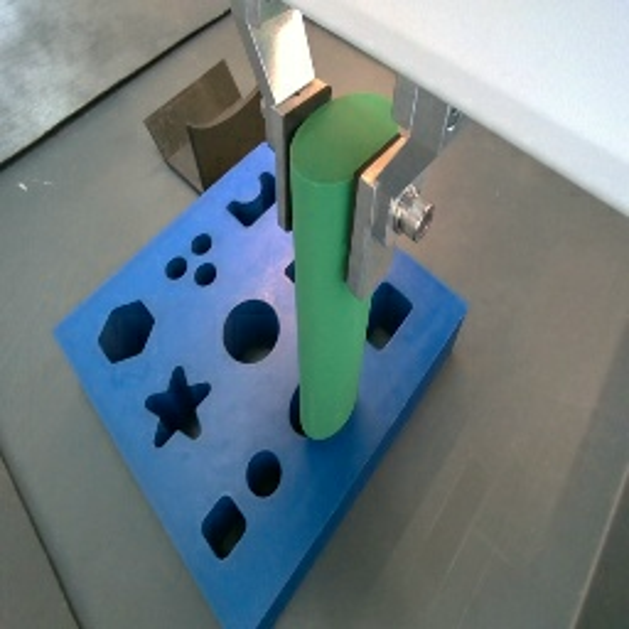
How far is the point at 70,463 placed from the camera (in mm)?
303

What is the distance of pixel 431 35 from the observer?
0.241 feet

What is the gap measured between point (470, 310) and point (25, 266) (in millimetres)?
444

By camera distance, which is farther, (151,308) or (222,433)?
(151,308)

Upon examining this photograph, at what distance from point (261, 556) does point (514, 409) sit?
0.702 feet

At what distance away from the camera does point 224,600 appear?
0.213 m

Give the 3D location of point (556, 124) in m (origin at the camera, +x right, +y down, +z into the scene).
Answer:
(0.043, -0.025, 0.066)

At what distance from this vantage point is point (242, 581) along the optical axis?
0.712ft

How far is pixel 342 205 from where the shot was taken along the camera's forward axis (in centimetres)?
12.7

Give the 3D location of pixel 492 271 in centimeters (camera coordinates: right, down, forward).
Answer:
(17.6, -3.2, 36.2)

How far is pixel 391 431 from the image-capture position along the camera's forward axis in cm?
26.6

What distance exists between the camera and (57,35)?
47.6 centimetres

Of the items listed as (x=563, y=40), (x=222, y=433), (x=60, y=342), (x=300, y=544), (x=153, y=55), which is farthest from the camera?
(x=153, y=55)

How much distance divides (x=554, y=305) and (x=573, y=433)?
0.092 meters

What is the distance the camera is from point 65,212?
1.403 feet

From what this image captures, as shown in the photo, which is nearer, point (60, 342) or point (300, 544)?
point (300, 544)

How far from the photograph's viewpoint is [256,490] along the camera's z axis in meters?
0.264

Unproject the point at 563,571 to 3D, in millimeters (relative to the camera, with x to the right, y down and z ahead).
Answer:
(171, 127, 254)

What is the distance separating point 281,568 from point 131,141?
0.426 m

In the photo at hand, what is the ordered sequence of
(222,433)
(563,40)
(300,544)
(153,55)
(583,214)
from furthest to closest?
(153,55) → (583,214) → (222,433) → (300,544) → (563,40)

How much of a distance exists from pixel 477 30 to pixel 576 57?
0.053 ft

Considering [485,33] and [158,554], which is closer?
[485,33]

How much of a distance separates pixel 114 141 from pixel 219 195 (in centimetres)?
22.1
